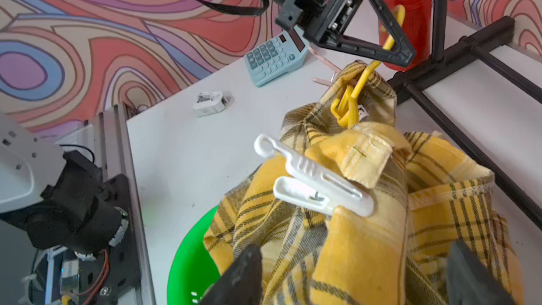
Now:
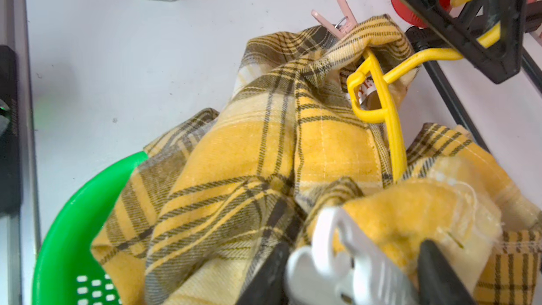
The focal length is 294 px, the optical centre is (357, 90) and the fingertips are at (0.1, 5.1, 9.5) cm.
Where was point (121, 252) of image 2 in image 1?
[219, 240]
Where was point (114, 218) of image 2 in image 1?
[214, 222]
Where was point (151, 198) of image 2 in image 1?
[233, 209]
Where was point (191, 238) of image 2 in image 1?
[257, 225]
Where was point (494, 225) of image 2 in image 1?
[385, 145]
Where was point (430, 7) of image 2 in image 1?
[341, 44]
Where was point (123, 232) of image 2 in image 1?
[220, 228]
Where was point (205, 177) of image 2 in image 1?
[261, 188]
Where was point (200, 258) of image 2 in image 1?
[262, 234]
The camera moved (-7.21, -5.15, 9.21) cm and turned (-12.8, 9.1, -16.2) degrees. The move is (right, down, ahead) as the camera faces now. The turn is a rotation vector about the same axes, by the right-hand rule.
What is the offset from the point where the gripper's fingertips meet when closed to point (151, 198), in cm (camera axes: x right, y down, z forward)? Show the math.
Same point in image 1: (233, 209)
Lens distortion: small
With the camera's turn undone = (233, 209) rotated by (12.8, -9.1, 16.2) degrees = (161, 99)
Shift in y = 99 - 198 = -99 px
Pixels from centre = 99 - 90 = 9 px
Depth = (focal length * move down - pixels from centre * move ahead) / shift = (294 * (-5.15) - 9 * 9.21) / (-99) = (-1514.1 - 82.89) / (-99) = -1596.99 / (-99) = 16.1 cm
Right of the camera: about -11.3 cm
Down from the camera: about 5.5 cm
From the fingertips = (right, down, depth) - fingertips = (-11.3, 5.5, 16.1) - (0.1, 5.1, 9.5) = (-11.4, 0.4, 6.6) cm
Between the fingers? no
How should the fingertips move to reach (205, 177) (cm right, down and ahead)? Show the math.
Same point in image 1: (261, 188)
Lens distortion: small
With the camera's turn undone = (261, 188) rotated by (12.8, -9.1, 16.2) degrees = (196, 86)
Shift in y = 86 - 177 = -91 px
Pixels from centre = 86 - 90 = -4 px
Depth = (focal length * move down - pixels from centre * move ahead) / shift = (294 * (-5.15) - (-4) * 9.21) / (-91) = (-1514.1 - (-36.84)) / (-91) = -1477.26 / (-91) = 16.2 cm
Right of the camera: about -8.4 cm
Down from the camera: about 4.5 cm
From the fingertips = (right, down, depth) - fingertips = (-8.4, 4.5, 16.2) - (0.1, 5.1, 9.5) = (-8.5, -0.6, 6.7) cm
Between the fingers? no
